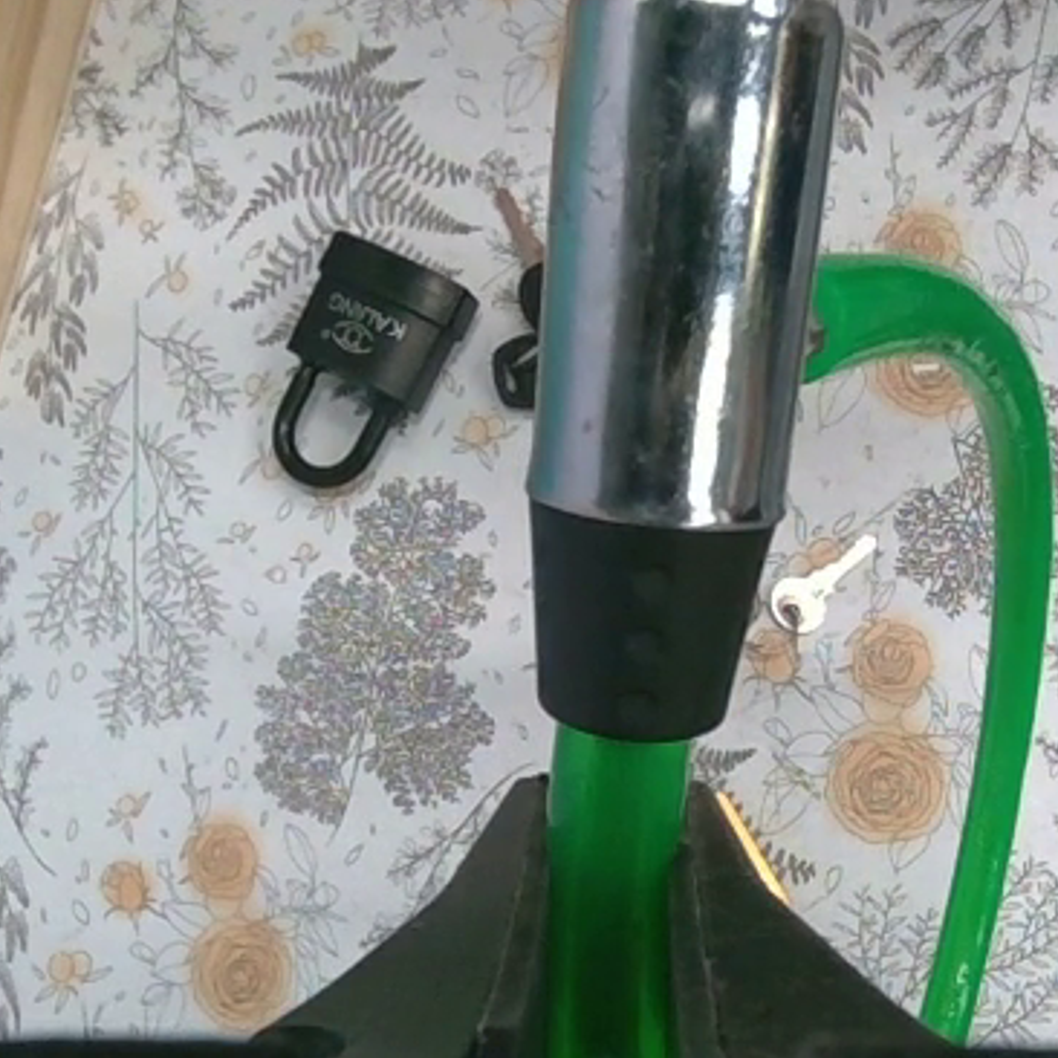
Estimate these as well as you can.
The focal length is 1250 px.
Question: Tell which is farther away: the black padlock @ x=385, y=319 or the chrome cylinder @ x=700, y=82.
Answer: The black padlock

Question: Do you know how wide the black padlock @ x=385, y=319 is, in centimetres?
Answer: 5.4cm

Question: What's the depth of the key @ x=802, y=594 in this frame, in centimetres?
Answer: 42.9cm

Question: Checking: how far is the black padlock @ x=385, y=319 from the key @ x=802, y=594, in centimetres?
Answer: 17.6cm

